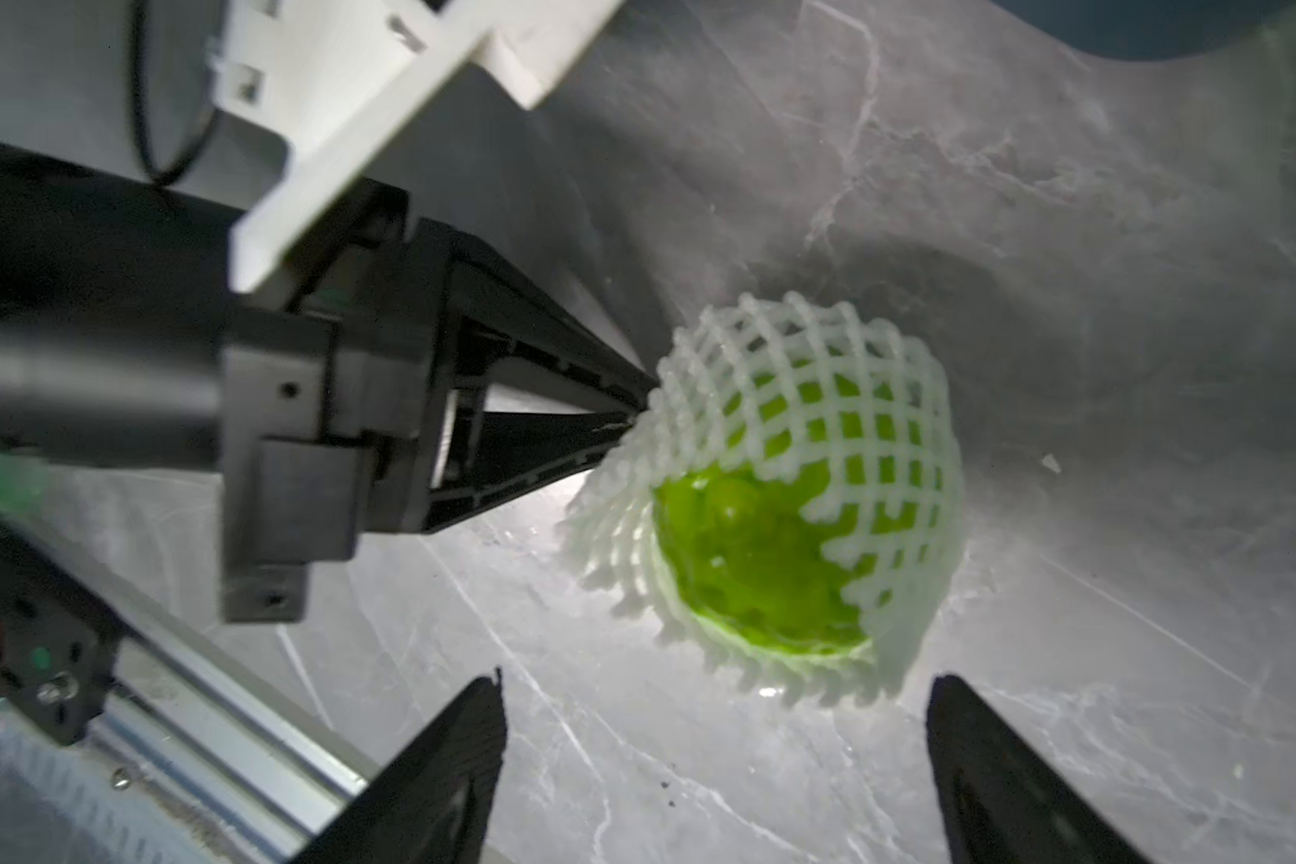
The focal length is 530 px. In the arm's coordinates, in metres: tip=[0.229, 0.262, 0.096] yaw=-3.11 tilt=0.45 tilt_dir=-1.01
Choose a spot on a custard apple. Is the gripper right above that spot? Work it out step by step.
Custard apple: at (744, 557)
Going straight down, the gripper lands at: (764, 543)
Offset right in the picture ≈ 0.004 m
Offset up in the picture ≈ 0.019 m (as if seen from straight overhead; perspective puts the point's pixel below the landing spot)
Picture right, in the arm's axes = (cos(yaw), sin(yaw)) = (cos(-3.11), sin(-3.11)) = (-1.000, -0.032)
Picture up, in the arm's axes = (-sin(yaw), cos(yaw)) = (0.032, -1.000)
Move = offset right · picture right + offset up · picture up = 0.004 · (-1.000, -0.032) + 0.019 · (0.032, -1.000) = (-0.003, -0.019) m
Target = tip + move = (0.229, 0.262) + (-0.003, -0.019) = (0.226, 0.243) m
Length of the move = √((-0.003)² + (-0.019)²) = 0.019 m
Lined up (within 0.02 m)? 0.019 < 0.02, so yes
